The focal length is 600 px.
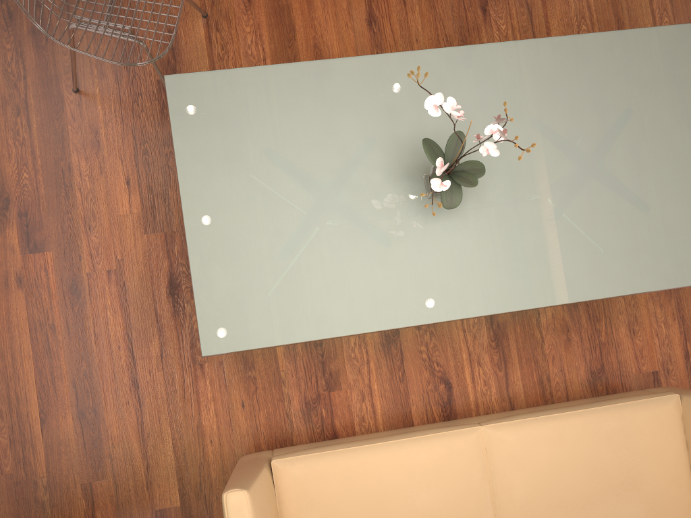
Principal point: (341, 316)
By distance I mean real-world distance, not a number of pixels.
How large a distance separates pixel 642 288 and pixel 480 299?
575mm

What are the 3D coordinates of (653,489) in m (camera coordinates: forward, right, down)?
(2.16, 1.13, 0.63)

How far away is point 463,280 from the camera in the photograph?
200 centimetres

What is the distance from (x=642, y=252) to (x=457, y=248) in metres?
0.65

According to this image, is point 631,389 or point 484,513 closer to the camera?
point 484,513

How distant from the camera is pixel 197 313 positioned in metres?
1.91

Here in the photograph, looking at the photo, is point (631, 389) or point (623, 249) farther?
point (631, 389)

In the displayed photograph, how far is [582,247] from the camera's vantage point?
6.71 ft

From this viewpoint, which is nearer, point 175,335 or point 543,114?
point 543,114

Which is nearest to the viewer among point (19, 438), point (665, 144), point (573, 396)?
point (665, 144)

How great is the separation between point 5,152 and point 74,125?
0.30m

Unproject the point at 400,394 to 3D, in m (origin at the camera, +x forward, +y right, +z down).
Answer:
(2.52, 0.25, 0.33)

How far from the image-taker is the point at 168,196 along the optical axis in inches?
98.0

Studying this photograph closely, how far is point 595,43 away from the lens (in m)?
2.10

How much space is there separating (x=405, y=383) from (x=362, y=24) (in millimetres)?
1577

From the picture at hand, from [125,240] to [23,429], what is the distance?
2.81 ft

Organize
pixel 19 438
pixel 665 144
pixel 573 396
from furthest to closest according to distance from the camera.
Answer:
1. pixel 573 396
2. pixel 19 438
3. pixel 665 144

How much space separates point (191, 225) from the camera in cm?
193

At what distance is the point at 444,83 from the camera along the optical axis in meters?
2.04

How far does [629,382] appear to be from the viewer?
8.57 ft

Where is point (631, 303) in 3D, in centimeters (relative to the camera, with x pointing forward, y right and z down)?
(264, 129, -6)

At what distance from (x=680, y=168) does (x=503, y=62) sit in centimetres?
73

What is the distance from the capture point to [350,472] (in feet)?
6.75
